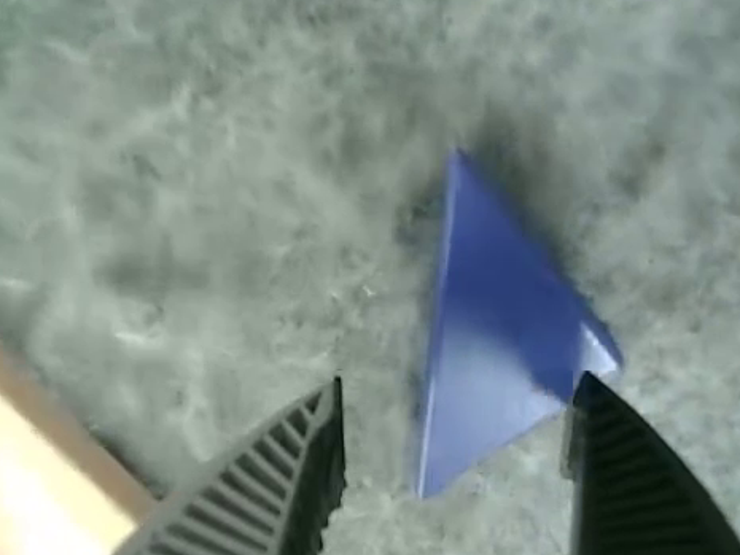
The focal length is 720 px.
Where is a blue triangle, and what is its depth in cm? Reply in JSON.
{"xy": [518, 336], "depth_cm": 12.3}
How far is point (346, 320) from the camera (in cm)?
13.1
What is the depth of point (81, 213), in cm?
12.2
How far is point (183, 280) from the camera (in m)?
0.13
